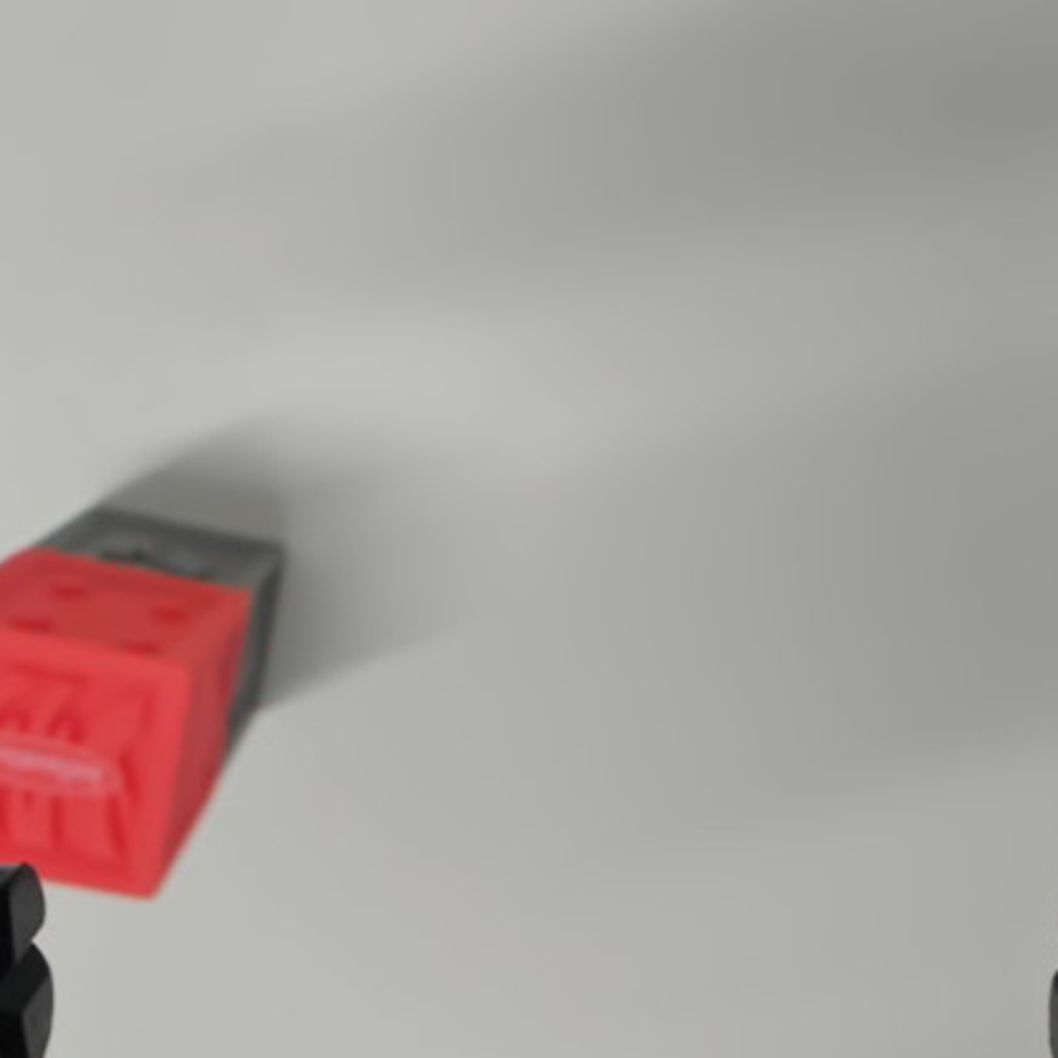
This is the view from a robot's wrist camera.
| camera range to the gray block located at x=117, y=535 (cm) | 34.1 |
